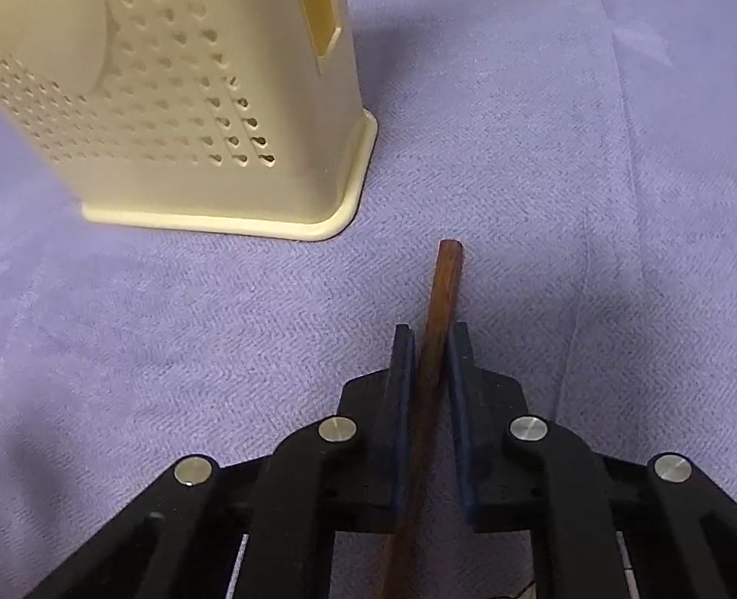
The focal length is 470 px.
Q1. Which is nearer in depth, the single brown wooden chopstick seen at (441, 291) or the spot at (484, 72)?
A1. Looks like the single brown wooden chopstick seen at (441, 291).

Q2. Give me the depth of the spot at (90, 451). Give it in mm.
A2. Close to 135 millimeters.

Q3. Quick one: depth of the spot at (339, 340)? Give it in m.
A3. I'd say 0.14 meters.

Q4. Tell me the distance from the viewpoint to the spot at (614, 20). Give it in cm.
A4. I'd estimate 18 centimeters.

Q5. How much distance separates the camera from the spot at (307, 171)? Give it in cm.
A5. It's about 13 centimeters away.

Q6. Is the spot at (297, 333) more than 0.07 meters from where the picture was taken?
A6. yep

